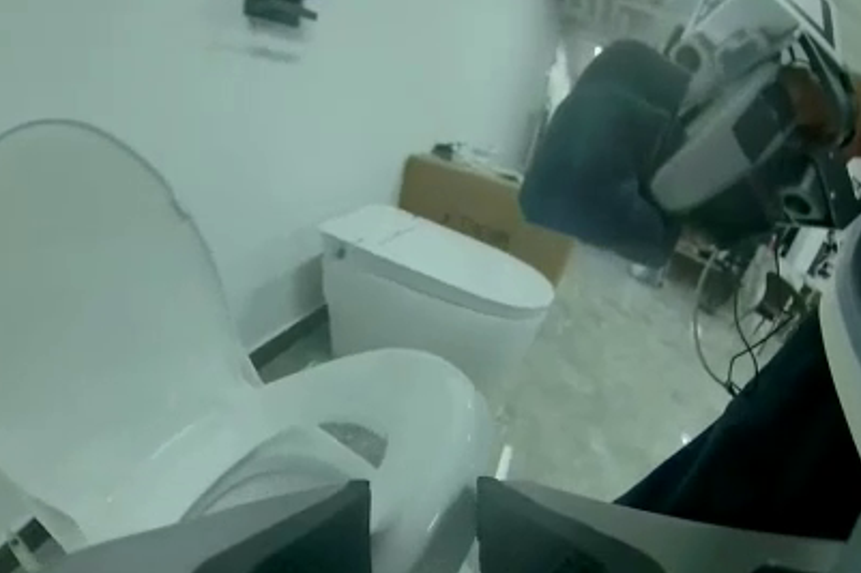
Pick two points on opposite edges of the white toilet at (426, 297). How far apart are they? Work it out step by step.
Physical span ≈ 62.8 cm
Edges: (325, 270), (538, 328)
Span in pixels = √((538 - 325)² + (328 - 270)²) = 221 px
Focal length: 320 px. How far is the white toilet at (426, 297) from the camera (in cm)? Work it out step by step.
Distance from the camera = focal length × physical span / span in pixels = 320 × 62.8 / 221 = 90.9 cm
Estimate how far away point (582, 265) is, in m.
2.661
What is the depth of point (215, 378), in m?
0.439
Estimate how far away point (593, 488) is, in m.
0.921
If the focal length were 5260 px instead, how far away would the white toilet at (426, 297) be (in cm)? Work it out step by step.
Distance from the camera = focal length × physical span / span in pixels = 5260 × 62.8 / 221 = 1494.7 cm
